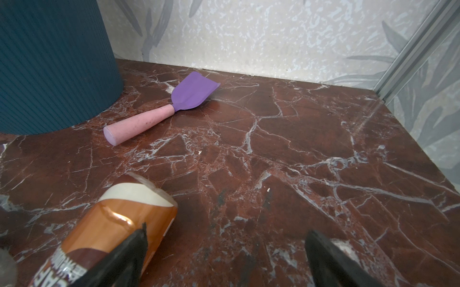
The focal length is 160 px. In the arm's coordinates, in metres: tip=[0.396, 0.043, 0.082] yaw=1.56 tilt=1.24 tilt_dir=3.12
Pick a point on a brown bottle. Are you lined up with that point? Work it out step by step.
Brown bottle: pixel (133, 203)
Where the gripper would land, going straight down: (218, 264)
Gap right in the picture ≈ -0.063 m
Gap up in the picture ≈ 0.022 m
Picture right, in the arm's axes = (cos(yaw), sin(yaw)) = (cos(1.56), sin(1.56)) = (0.011, 1.000)
Picture up, in the arm's axes = (-sin(yaw), cos(yaw)) = (-1.000, 0.011)
Move = gap right × picture right + gap up × picture up = -0.063 × (0.011, 1.000) + 0.022 × (-1.000, 0.011) = (-0.023, -0.063) m
New position = tip + move = (0.396, 0.043) + (-0.023, -0.063) = (0.373, -0.020) m
Length of the move = √((-0.023)² + (-0.063)²) = 0.067 m
Lined up (within 0.02 m)? 0.067 ≥ 0.02, so no
